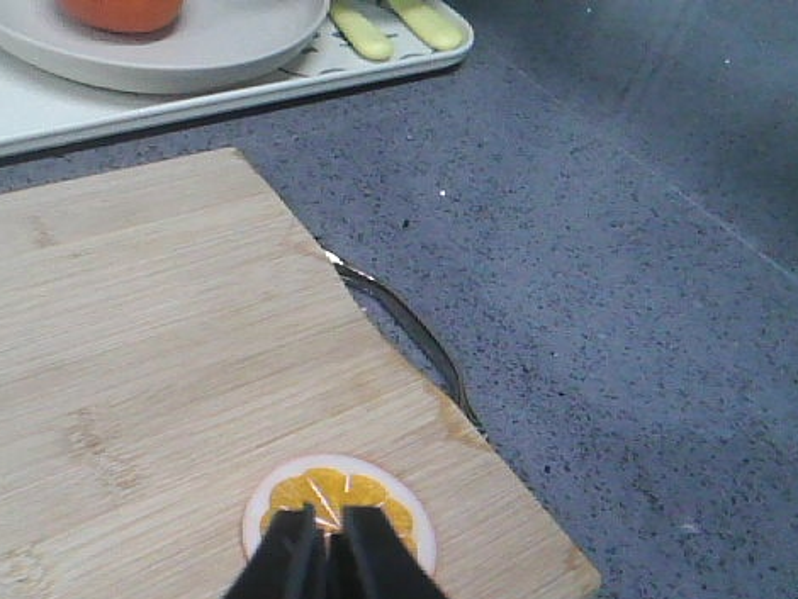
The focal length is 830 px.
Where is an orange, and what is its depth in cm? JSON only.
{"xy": [328, 482], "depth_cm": 26.0}
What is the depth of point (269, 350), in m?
0.297
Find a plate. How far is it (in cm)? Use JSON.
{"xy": [221, 43], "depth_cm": 45.6}
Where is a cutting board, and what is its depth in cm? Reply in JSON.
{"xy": [48, 382], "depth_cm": 27.3}
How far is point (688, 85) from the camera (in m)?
0.515
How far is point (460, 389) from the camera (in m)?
0.314
